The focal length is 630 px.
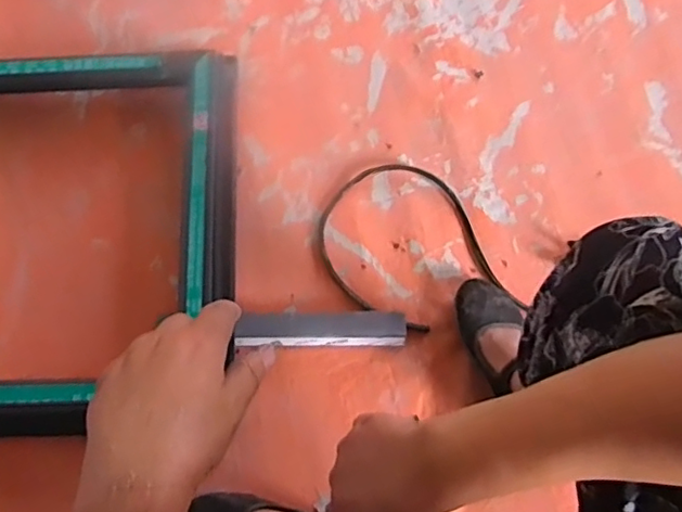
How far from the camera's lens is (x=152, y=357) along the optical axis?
336 millimetres

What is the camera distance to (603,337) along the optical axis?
412mm

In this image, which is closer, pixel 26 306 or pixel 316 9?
pixel 26 306

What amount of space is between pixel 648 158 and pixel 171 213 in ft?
2.494

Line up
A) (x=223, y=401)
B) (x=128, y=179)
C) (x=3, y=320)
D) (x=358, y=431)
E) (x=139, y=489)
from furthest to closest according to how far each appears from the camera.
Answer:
(x=128, y=179) → (x=3, y=320) → (x=358, y=431) → (x=223, y=401) → (x=139, y=489)

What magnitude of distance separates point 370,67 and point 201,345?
32.57 inches

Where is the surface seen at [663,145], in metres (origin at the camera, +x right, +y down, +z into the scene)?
(0.519, -0.177, 1.053)

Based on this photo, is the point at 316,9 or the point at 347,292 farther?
the point at 316,9

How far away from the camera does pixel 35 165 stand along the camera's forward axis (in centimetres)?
97.2

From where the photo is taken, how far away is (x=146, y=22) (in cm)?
108.1

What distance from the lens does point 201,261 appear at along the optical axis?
83.4 centimetres

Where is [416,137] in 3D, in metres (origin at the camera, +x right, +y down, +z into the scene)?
(0.120, -0.190, 1.026)

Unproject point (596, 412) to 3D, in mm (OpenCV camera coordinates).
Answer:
(142, 88, 356)

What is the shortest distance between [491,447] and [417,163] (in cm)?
69.3

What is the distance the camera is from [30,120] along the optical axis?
3.262ft

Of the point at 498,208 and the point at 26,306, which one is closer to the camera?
the point at 26,306

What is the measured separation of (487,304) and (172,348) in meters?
0.622

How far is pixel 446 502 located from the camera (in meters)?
0.379

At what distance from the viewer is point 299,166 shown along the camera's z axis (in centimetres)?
100.6

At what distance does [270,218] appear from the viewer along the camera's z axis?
96.6cm

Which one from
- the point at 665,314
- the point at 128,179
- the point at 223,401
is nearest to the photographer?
the point at 223,401

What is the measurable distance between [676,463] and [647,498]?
8.4cm

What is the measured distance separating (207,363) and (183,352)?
1.4cm
